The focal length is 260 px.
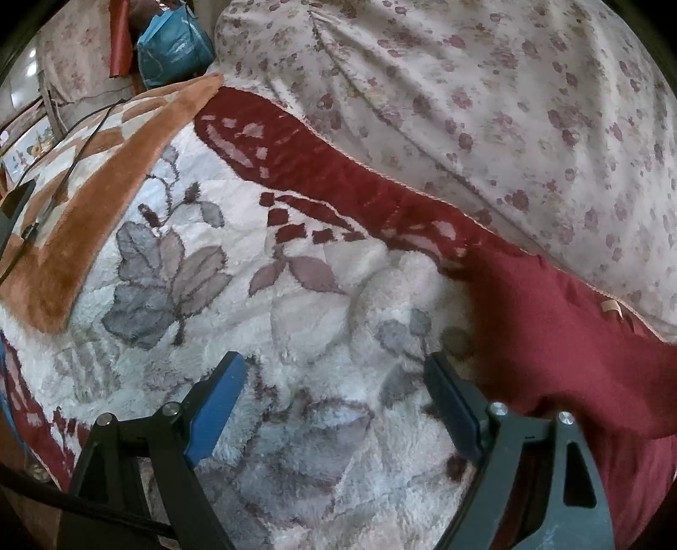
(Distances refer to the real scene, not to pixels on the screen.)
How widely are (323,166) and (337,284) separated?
17.1 centimetres

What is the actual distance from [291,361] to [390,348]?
6.0 cm

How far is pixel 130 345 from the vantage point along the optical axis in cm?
15.6

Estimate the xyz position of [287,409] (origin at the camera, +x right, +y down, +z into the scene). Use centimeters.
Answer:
(-2.5, 6.8, 12.6)

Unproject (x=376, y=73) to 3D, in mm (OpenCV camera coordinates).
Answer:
(55, -278, 258)

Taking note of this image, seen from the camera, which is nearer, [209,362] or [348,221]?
[209,362]

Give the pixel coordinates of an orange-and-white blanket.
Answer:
(85, 203)

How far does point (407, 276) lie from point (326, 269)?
65 millimetres

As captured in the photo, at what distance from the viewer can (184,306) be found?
0.588 feet

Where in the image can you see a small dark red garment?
(562, 338)

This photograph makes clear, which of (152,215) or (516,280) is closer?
(516,280)

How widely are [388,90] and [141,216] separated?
1.029ft

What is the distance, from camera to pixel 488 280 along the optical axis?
17.6cm

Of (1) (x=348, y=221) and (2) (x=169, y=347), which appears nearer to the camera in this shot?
(2) (x=169, y=347)

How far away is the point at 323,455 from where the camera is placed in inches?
4.01

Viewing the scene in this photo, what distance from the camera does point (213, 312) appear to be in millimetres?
176

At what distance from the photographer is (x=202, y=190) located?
8.45 inches

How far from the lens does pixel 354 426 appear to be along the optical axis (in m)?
0.117

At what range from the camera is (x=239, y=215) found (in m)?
0.244

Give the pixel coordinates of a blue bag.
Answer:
[173,46]
